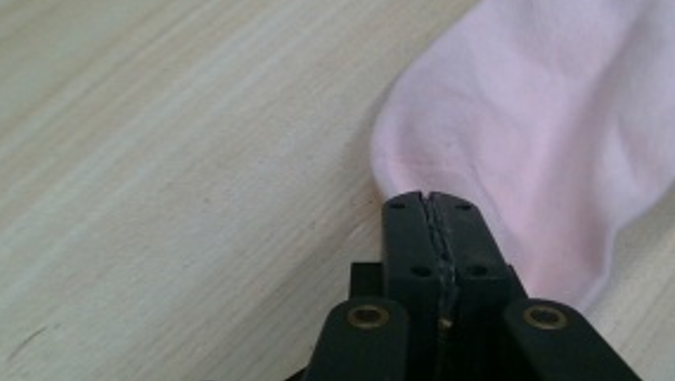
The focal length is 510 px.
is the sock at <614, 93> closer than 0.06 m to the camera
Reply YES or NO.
NO
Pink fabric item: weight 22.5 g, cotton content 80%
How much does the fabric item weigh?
22.5 g
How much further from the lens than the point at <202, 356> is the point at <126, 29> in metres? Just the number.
0.032
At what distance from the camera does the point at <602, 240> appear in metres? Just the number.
0.113
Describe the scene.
A black gripper with its jaws closed reaches in from the bottom of the view. Next to its tip, a soft pale pink fabric item, possibly a sock, lies on a light wood-grain surface. The rest of the surface is mostly bare.
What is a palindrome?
A palindrome is a word or phrase that reads the same forwards and backwards, such as "level".
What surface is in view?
It is a light surface with a wood-grain pattern.
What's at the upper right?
A pale pink fabric item, possibly a sock
